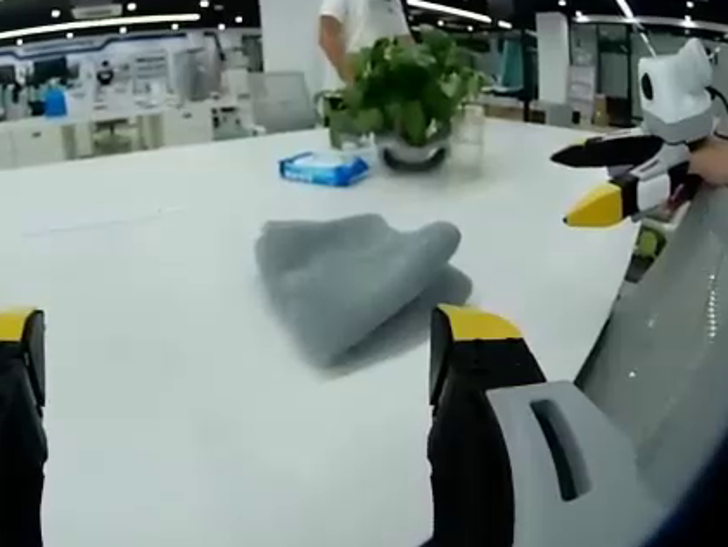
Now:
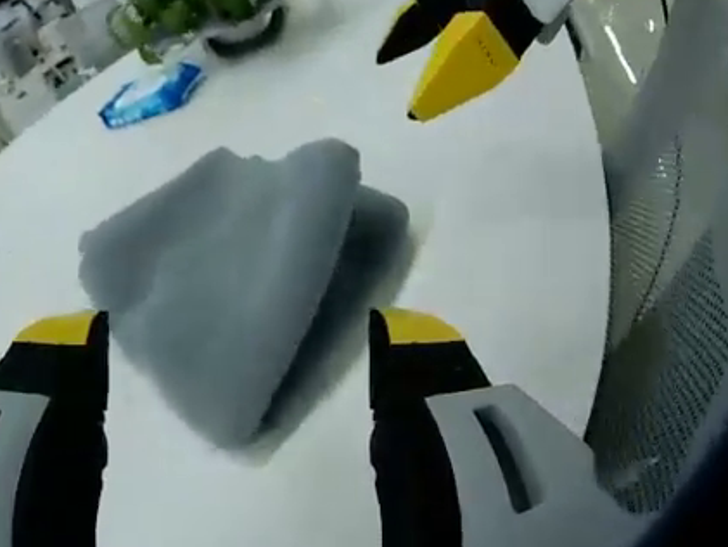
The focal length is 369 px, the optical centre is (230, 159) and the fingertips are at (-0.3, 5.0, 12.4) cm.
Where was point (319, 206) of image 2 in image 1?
[424, 259]
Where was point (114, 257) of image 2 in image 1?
[289, 241]
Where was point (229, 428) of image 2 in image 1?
[320, 354]
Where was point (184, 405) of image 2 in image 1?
[300, 332]
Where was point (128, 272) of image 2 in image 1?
[295, 253]
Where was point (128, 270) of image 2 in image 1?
[295, 252]
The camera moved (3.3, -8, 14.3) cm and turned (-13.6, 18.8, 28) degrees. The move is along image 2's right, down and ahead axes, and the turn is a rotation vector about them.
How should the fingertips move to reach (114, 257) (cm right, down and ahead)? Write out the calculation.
In image 1: (289, 241)
Lens distortion: small
Corrected for the turn = (289, 241) rotated by (13.6, -18.8, -28) degrees = (181, 147)
Parallax in y = 147 - 257 = -110 px
Pixels from centre = 147 - 159 = -12 px
Depth = (focal length * move down - pixels from centre * move ahead) / parallax = (369 * (-8) - (-12) * 14.3) / (-110) = (-2952 - (-171.6)) / (-110) = -2780.4 / (-110) = 25.3 cm
Right of the camera: about -8.4 cm
Down from the camera: about 7.1 cm
Offset = (right, down, depth) - fingertips = (-8.4, 7.1, 25.3) - (-0.3, 5.0, 12.4) = (-8.1, 2.1, 12.9) cm
Between the fingers? no
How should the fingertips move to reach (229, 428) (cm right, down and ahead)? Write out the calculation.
In image 1: (320, 354)
Lens distortion: too large to triangulate
Depth by eye: about 14.3 cm
Right of the camera: about -0.1 cm
Down from the camera: about 13.0 cm
Offset = (right, down, depth) - fingertips = (-0.1, 13.0, 14.3) - (-0.3, 5.0, 12.4) = (0.2, 8.0, 1.9) cm
Between the fingers? no
